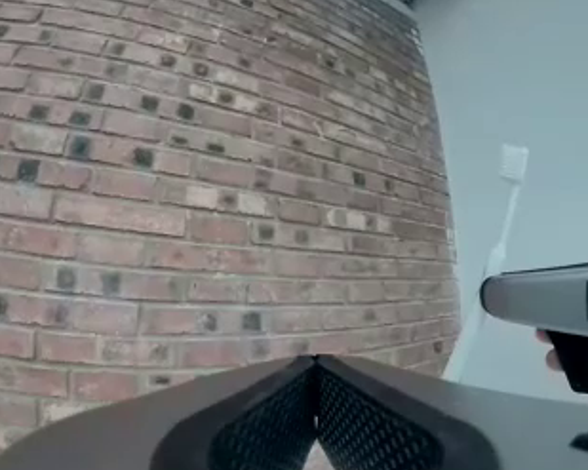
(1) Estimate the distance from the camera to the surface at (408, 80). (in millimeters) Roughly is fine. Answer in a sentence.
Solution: Along the camera's viewing axis, the surface at (408, 80) is 941 millimeters out.
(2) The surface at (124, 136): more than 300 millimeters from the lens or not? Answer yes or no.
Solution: yes
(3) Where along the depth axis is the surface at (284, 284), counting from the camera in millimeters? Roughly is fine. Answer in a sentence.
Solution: The camera sees the surface at (284, 284) at a depth of 586 millimeters.
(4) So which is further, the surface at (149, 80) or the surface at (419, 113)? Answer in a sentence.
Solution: Between the surface at (149, 80) and the surface at (419, 113), the object deeper in the scene is the surface at (419, 113).
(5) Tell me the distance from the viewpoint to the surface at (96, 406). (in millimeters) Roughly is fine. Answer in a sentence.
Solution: From the viewpoint of this photo, the surface at (96, 406) is 392 millimeters away.
